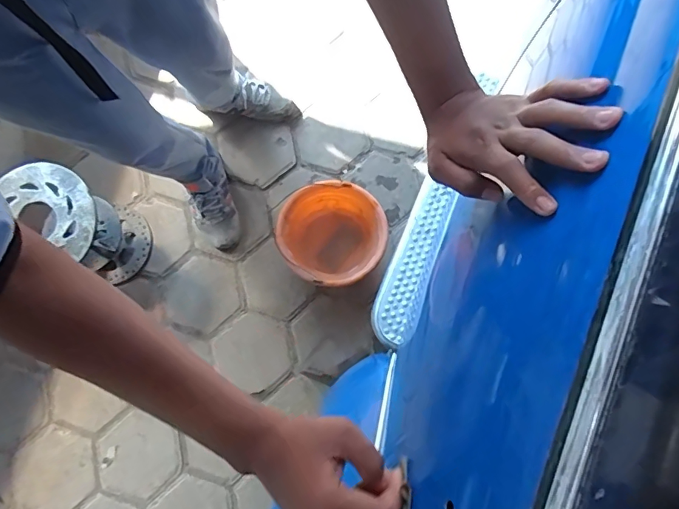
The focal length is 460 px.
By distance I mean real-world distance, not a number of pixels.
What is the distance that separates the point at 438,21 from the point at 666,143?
220 mm

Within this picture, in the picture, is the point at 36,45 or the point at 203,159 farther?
the point at 203,159

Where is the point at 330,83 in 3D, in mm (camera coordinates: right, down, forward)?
(-28, -514, 1383)

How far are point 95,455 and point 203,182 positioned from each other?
2.268ft

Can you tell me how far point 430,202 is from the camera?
3.081 ft

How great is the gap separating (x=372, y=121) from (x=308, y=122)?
8.97 inches

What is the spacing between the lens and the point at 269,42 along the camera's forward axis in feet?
4.470

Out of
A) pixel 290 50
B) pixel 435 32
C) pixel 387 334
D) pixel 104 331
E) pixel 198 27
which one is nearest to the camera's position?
pixel 104 331

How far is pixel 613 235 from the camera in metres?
0.250

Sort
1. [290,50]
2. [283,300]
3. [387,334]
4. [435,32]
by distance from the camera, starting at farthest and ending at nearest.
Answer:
[290,50] > [283,300] > [387,334] > [435,32]

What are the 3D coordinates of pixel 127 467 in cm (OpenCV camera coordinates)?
(-49.6, 49.7, 107.4)

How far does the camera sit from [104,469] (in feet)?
3.523

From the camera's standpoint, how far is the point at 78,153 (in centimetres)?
121.0

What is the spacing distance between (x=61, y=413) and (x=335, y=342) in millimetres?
670

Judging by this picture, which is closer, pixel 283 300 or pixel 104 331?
pixel 104 331

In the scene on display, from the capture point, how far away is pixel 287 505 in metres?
0.346

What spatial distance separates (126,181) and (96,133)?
2.028 ft

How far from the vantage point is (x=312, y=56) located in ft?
4.488

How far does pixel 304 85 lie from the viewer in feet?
4.557

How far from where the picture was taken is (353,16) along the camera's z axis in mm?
1325

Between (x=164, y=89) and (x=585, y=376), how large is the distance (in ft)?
4.283

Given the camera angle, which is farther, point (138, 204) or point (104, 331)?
point (138, 204)

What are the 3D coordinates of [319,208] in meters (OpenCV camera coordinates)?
(-0.048, -0.113, 1.129)
